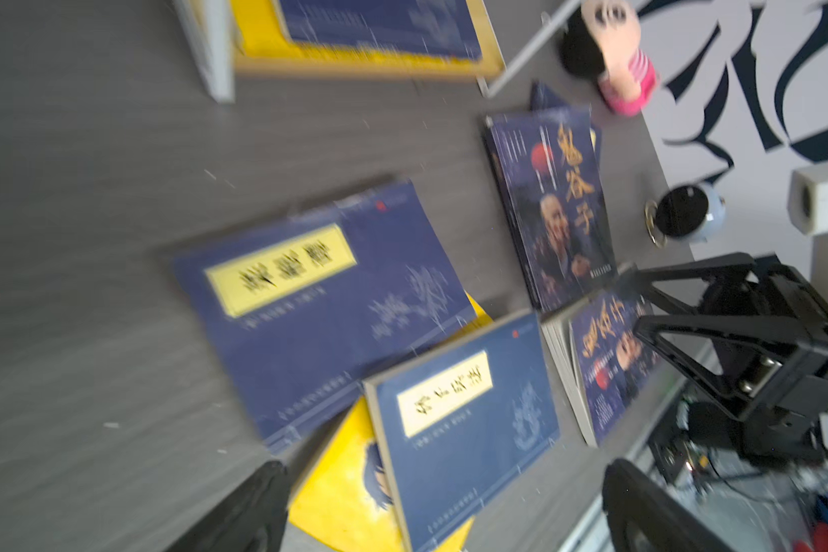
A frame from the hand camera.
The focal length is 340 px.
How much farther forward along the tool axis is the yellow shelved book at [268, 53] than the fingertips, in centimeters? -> 21.6
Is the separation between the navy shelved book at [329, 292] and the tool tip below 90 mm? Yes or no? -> no
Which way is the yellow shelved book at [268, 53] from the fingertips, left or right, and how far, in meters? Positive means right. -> -0.118
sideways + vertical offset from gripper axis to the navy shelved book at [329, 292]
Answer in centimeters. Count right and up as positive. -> [-8.4, -2.8]
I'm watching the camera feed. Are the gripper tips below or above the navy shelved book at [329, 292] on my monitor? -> below
